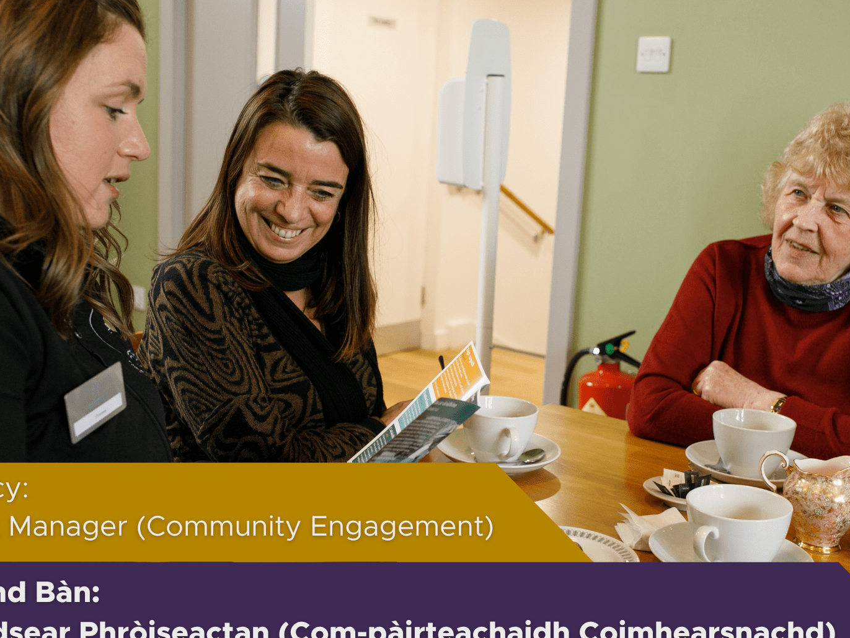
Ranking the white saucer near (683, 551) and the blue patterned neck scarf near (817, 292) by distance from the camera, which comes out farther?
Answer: the blue patterned neck scarf
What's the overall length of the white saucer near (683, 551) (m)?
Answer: 0.158 metres
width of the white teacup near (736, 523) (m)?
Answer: 0.092 metres
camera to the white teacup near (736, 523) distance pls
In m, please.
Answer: 1.078 metres
